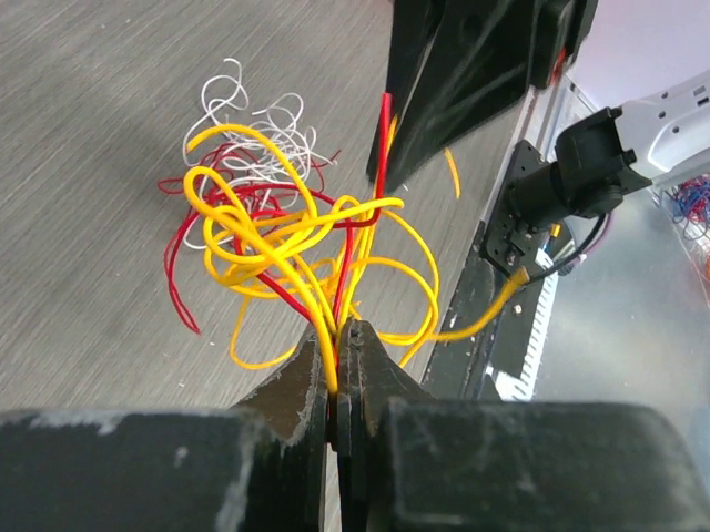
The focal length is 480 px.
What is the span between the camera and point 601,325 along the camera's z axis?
1.954ft

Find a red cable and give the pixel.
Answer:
(170, 278)

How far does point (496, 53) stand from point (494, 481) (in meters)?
0.200

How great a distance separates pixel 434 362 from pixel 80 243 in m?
0.302

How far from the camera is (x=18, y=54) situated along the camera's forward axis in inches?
12.87

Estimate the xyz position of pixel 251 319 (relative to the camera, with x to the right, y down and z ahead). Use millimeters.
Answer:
(-78, 41, 360)

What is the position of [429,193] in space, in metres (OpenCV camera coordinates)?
(0.078, -0.076, 0.504)

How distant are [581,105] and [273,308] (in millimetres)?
623

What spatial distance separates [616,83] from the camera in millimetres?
725

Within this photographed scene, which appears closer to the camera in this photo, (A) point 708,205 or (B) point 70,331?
(B) point 70,331

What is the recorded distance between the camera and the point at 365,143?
0.477 meters

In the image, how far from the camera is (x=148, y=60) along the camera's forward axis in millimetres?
378

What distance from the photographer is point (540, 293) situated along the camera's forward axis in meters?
0.548

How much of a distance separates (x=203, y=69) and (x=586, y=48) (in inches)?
22.89

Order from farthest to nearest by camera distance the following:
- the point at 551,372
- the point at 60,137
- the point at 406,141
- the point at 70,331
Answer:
the point at 551,372, the point at 60,137, the point at 70,331, the point at 406,141

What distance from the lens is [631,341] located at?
2.034 feet

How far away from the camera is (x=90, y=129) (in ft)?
1.111

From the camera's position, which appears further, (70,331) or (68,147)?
(68,147)
